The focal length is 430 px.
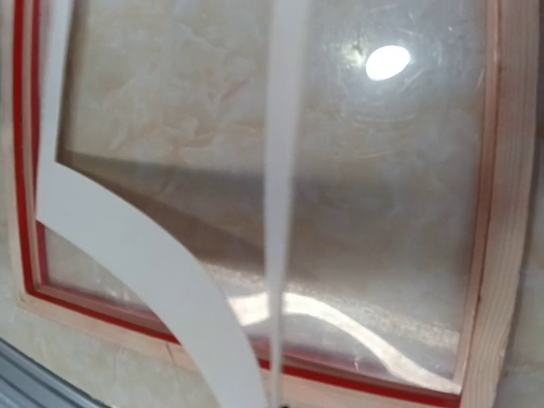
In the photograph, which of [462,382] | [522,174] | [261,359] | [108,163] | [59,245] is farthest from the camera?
[59,245]

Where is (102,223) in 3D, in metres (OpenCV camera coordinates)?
(-0.111, 0.013, 0.280)

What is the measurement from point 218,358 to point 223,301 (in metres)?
0.036

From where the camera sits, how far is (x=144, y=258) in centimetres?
26.8

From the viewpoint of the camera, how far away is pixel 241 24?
21.8cm

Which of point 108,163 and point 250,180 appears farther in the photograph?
point 108,163

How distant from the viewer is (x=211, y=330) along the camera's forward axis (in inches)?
9.83

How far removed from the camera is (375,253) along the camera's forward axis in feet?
0.673

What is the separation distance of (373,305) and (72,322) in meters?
0.220

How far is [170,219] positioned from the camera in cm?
25.6

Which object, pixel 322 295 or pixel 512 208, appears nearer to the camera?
pixel 512 208

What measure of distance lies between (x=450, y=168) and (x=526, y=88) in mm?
48

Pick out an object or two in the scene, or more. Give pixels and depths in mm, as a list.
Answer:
- mat (144, 263): 268 mm

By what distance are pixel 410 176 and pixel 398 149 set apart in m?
0.014

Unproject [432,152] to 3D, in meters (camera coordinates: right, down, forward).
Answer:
(0.074, -0.023, 0.187)

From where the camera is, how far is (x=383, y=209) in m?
0.201

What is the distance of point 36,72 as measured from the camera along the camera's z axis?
294mm

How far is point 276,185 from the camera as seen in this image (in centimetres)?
22.3
